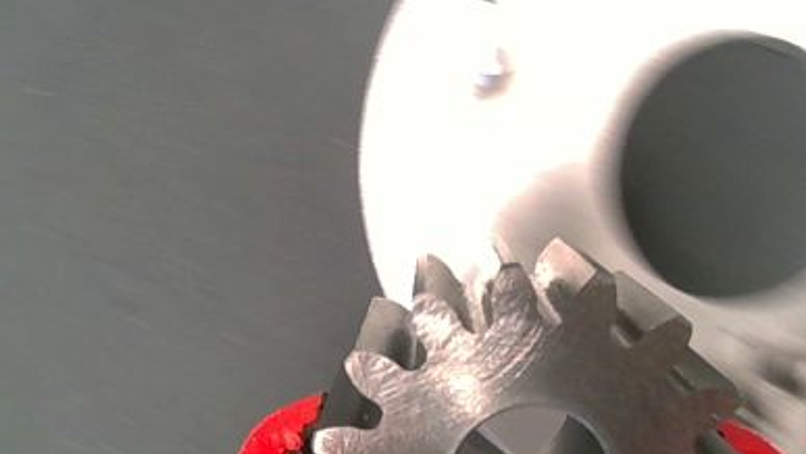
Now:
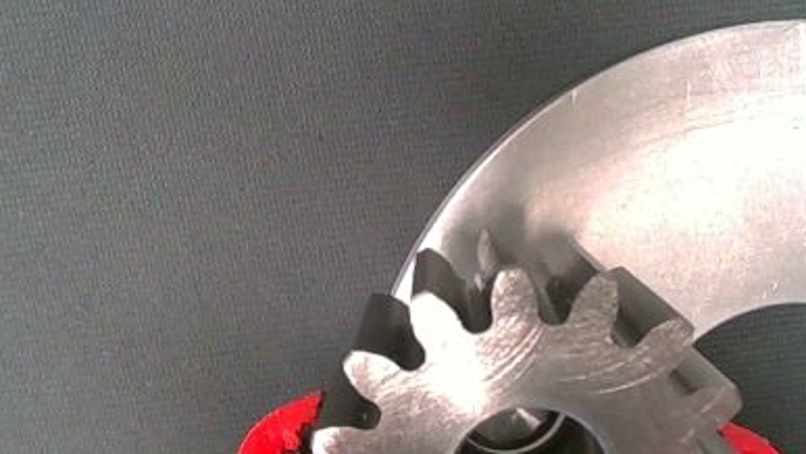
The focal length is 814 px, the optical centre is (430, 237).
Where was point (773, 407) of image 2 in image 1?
[740, 129]
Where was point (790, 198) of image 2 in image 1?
out of view
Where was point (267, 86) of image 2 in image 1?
out of view
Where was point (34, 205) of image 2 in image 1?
out of view
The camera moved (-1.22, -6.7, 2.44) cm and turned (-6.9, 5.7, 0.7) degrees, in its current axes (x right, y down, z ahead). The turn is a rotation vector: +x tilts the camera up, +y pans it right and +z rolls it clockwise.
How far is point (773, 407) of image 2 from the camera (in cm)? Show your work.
In image 1: (740, 129)
Lens distortion: small
With the camera's turn undone = (740, 129) rotated by (6.9, -5.7, -0.7) degrees = (654, 29)
Parallax in y = 29 - 407 = -378 px
Pixels from centre = 29 - 237 = -208 px
Depth = (focal length * move down - pixels from centre * move ahead) / parallax = (814 * (-6.7) - (-208) * 2.44) / (-378) = (-5453.8 - (-507.52)) / (-378) = -4946.28 / (-378) = 13.1 cm
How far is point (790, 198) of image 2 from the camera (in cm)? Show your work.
In image 1: out of view, so can't triangulate
Depth by eye ≈ 11.8 cm
